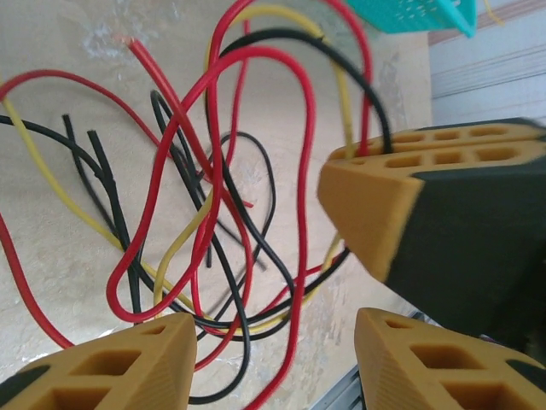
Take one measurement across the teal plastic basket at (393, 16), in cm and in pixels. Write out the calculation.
Physical size ≈ 14.4 cm
Edge pixels: (363, 18), (476, 18)
Apparent size = 476 − 363 = 113 px
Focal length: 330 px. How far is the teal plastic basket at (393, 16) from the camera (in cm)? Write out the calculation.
Distance = focal length × physical size / apparent size = 330 × 14.4 / 113 = 42.1 cm
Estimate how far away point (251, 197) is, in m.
0.267
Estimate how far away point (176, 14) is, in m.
0.220
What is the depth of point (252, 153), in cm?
26.9
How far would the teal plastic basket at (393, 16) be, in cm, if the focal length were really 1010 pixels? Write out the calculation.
Distance = focal length × physical size / apparent size = 1010 × 14.4 / 113 = 128.7 cm
